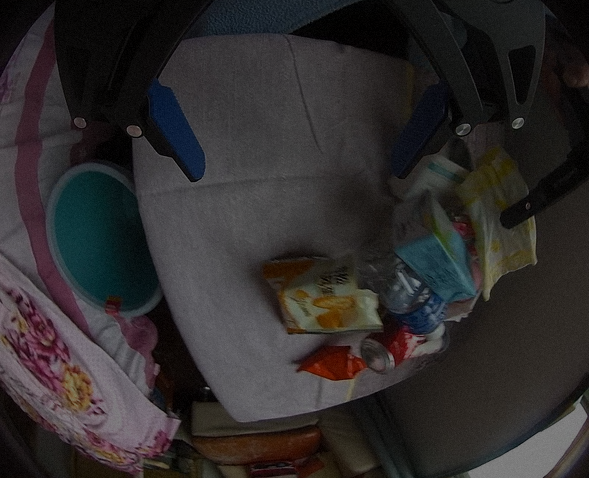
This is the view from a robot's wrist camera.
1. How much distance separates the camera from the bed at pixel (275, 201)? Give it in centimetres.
20
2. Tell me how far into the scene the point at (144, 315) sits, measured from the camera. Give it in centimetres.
56
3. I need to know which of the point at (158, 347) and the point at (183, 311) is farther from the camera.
point at (158, 347)
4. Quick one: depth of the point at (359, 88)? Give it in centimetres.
17
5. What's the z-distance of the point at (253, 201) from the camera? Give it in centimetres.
19
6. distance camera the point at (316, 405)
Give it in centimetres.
39
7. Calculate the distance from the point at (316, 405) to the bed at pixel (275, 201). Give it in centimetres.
43
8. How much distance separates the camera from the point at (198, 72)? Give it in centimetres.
13
